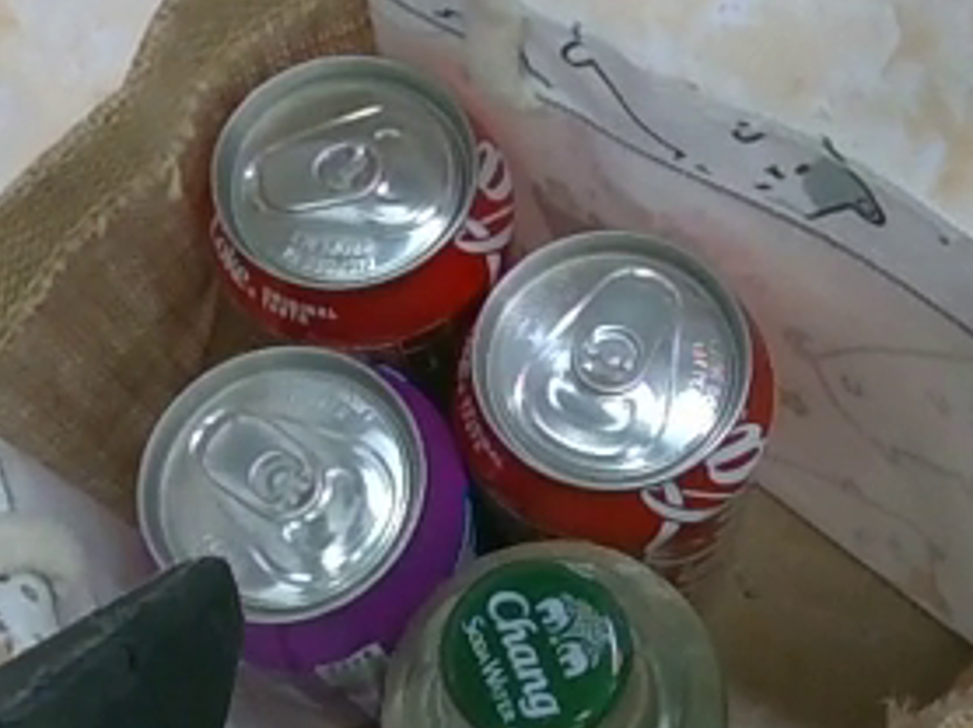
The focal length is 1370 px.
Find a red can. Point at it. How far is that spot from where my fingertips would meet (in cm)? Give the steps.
Where the fingertips would meet: pixel (635, 601), depth: about 14.9 cm
Red can: pixel (614, 404), depth: about 26.1 cm
Ahead = object depth - fingertip depth = 26.1 - 14.9 = 11.2 cm
Right of the fingertips: about -0.3 cm
Down from the fingertips: about -2.3 cm
Straight-line distance = sqrt(ahead^2 + right^2 + down^2) = sqrt(11.2^2 + (-0.3)^2 + (-2.3)^2) = 11.4 cm
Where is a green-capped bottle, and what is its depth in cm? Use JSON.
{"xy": [558, 687], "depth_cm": 18.8}
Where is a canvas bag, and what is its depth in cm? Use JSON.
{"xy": [964, 449], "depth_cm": 28.1}
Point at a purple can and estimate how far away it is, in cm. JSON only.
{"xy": [302, 467], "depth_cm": 25.6}
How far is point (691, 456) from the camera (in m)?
0.259
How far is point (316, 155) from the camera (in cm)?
27.7
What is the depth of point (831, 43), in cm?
42.4
